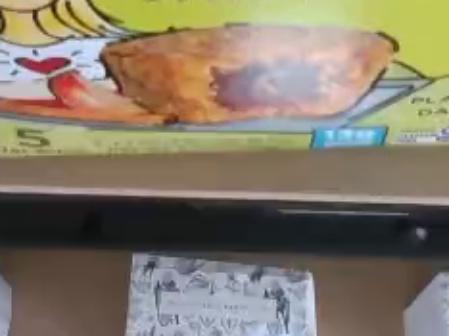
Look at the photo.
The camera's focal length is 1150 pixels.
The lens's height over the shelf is 12 inches.
